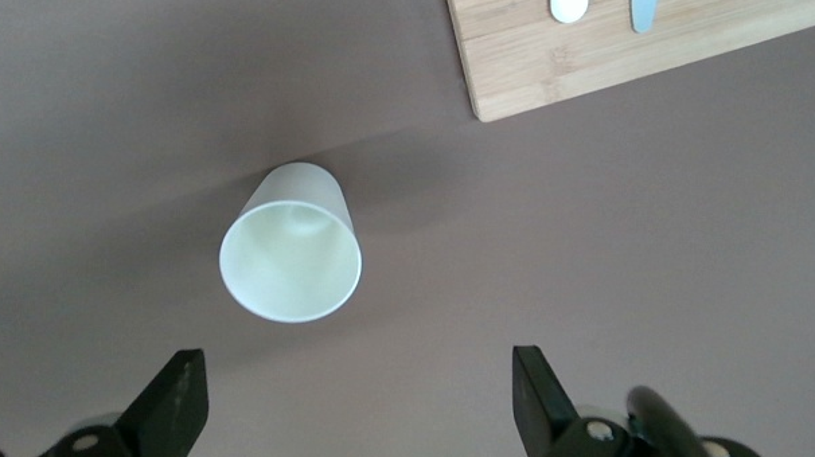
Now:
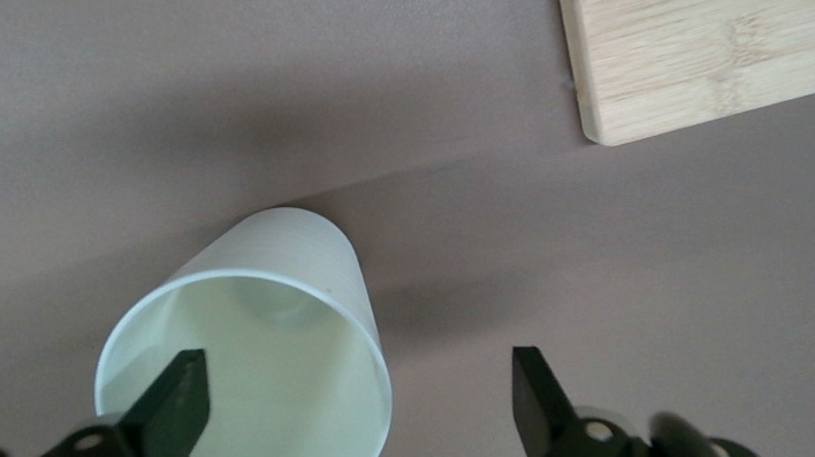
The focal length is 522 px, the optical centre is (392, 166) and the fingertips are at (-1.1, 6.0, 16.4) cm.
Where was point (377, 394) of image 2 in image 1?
[355, 258]
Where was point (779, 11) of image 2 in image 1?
[579, 44]
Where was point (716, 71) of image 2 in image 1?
[545, 78]
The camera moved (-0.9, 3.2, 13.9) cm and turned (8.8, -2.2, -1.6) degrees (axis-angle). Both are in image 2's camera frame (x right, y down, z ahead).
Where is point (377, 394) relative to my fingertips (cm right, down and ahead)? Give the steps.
Match in image 1: (355, 258)
Lens distortion: too large to triangulate
Estimated depth ≈ 14.7 cm
Right of the camera = (x - centre x) * depth / focal length = (377 - 392) * 14.7 / 522 = -0.4 cm
Down from the camera = (y - centre y) * depth / focal length = (394 - 166) * 14.7 / 522 = 6.4 cm
From the fingertips = (right, down, depth) - fingertips = (-0.4, 6.4, 14.7) - (-1.1, 6.0, 16.4) = (0.7, 0.4, -1.7) cm
Between the fingers? yes
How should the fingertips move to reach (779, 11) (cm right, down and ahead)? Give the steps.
Match in image 1: (579, 44)
Lens distortion: small
Corrected for the turn = (579, 44) rotated by (-8.8, 2.2, 1.6) degrees = (600, 131)
Parallax in x = 600 - 779 = -179 px
Pixels from centre = 600 - 392 = 208 px
Depth = (focal length * move right - pixels from centre * move ahead) / parallax = (522 * (-0.9) - 208 * 13.9) / (-179) = (-469.8 - 2891.2) / (-179) = -3361 / (-179) = 18.8 cm
Right of the camera ≈ 14.1 cm
Down from the camera ≈ -5.7 cm
From the fingertips = (right, down, depth) - fingertips = (14.1, -5.7, 18.8) - (-1.1, 6.0, 16.4) = (15.2, -11.7, 2.4) cm
Between the fingers? no
